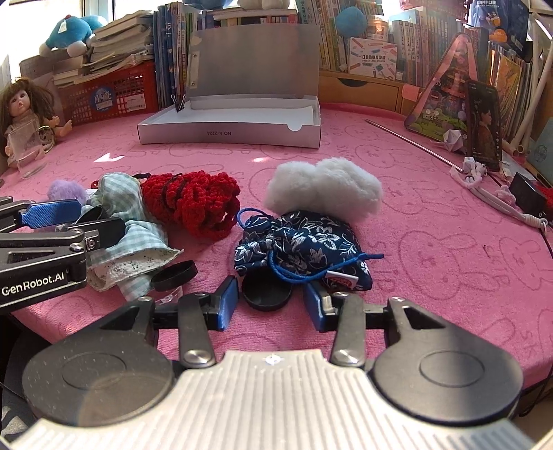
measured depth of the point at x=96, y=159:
35.0 cm
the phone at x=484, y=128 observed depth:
32.2 cm
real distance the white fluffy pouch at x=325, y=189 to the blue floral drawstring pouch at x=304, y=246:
4.4 cm
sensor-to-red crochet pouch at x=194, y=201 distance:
18.4 cm
